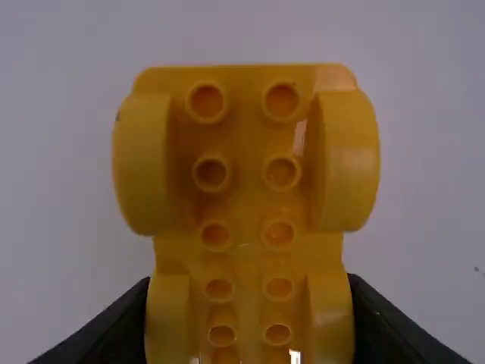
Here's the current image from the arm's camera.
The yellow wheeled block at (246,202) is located 37 mm from the end effector's fingertips.
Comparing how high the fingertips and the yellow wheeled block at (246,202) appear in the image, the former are lower.
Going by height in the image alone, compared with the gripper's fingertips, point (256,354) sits lower.
